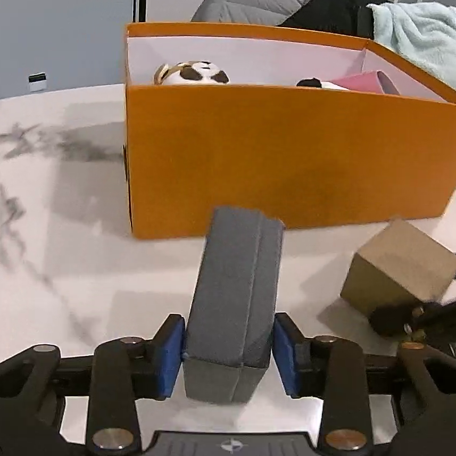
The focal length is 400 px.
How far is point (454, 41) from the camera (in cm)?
65.3
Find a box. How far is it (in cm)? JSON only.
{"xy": [400, 267], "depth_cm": 22.6}
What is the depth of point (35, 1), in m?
1.369
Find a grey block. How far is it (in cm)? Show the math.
Position in the image: (229, 324)
Edges: (192, 300), (274, 312)
Apparent size = √((274 - 192)² + (312 - 300)²) = 83 px
Actual size ≈ 2.9 cm
Depth = focal length × actual size / apparent size = 400 × 2.9 / 83 = 14.0 cm
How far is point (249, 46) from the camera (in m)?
0.412
